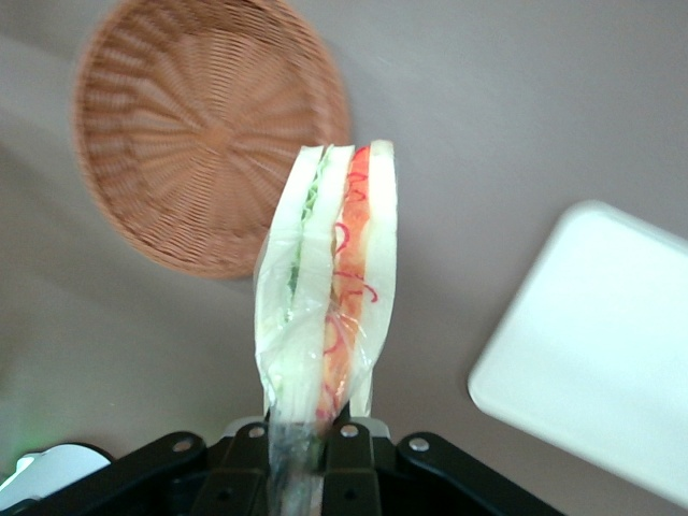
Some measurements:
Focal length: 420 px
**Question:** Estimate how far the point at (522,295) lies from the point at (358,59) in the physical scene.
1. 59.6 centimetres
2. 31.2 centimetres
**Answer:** 2

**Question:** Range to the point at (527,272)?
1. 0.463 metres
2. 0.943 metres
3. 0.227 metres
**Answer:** 1

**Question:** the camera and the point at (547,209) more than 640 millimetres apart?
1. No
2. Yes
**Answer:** 1

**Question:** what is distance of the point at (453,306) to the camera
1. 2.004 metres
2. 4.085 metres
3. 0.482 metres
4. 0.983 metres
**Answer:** 3

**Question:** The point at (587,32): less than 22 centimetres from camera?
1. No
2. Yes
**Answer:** 1

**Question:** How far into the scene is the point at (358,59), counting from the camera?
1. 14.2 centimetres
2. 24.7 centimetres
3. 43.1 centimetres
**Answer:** 3

